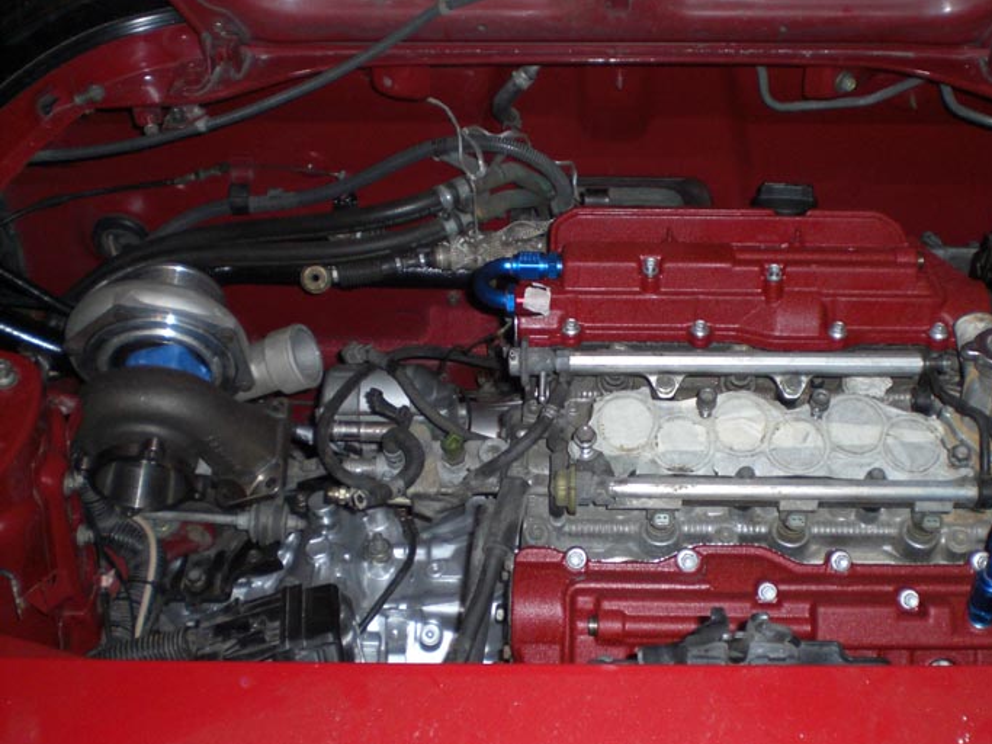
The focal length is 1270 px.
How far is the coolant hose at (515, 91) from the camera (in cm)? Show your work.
Endpoints: (526, 65), (504, 129)
Physical size ≈ 6.5 cm
Size in the image = √((526 − 504)² + (129 − 65)²) = 68 px
Distance from the camera = focal length × physical size / size in the image = 1270 × 6.5 / 68 = 121.4 cm
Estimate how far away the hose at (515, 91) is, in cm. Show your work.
Endpoints: (526, 65), (504, 129)
Physical size ≈ 6.5 cm
Size in the image = √((526 − 504)² + (129 − 65)²) = 68 px
Distance from the camera = focal length × physical size / size in the image = 1270 × 6.5 / 68 = 121.4 cm
